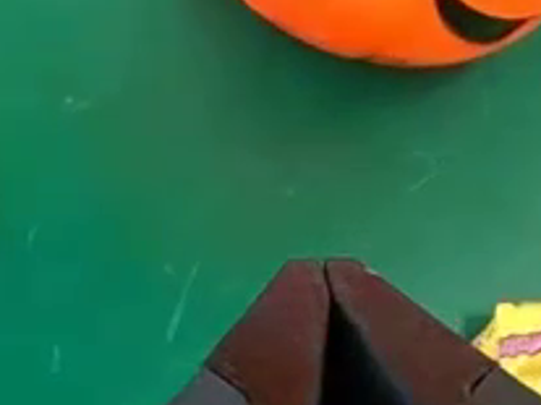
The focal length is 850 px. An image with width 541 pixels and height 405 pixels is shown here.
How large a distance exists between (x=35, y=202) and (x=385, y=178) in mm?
109

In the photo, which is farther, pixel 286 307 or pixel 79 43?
pixel 79 43

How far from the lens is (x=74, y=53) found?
26.3cm

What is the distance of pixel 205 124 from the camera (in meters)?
0.265

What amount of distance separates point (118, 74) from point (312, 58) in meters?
0.066

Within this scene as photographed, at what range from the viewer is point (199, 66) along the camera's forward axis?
0.272 meters

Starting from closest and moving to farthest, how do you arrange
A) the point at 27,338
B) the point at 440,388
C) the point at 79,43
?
the point at 440,388 → the point at 27,338 → the point at 79,43

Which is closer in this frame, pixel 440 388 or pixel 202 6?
pixel 440 388

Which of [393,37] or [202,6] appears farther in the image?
[202,6]

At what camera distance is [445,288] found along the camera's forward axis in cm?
26.4

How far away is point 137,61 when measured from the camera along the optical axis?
0.267 metres

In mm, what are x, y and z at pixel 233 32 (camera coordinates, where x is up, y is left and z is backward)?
(57, 12, -281)

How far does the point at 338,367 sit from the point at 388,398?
1.5 centimetres

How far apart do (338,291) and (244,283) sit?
0.511 ft

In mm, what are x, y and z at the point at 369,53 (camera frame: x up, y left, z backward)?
(45, -30, -255)

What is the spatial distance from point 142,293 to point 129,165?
0.040m

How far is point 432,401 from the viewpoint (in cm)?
6.9

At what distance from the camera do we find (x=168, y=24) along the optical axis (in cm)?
27.5

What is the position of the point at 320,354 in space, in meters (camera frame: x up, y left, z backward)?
(-0.014, -0.004, -0.079)

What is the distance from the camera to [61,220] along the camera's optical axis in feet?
0.793

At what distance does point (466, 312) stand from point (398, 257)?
26mm

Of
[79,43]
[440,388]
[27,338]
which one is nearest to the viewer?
[440,388]

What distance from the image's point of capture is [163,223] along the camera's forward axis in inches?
9.81
